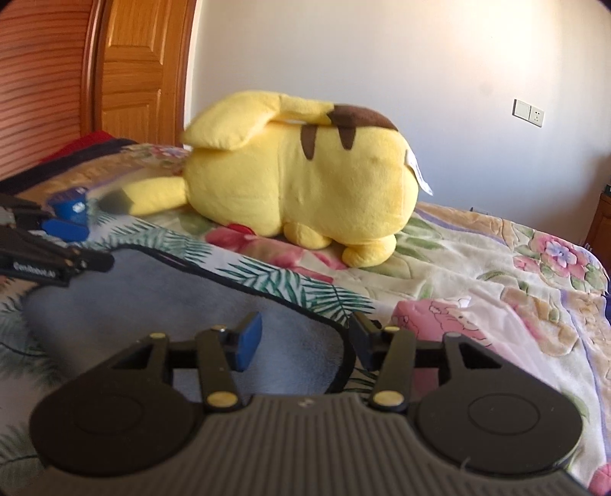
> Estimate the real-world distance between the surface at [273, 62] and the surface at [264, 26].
approximately 24.1 centimeters
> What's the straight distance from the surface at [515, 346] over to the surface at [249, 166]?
approximately 37.9 centimeters
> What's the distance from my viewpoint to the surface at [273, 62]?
approximately 124.5 centimeters
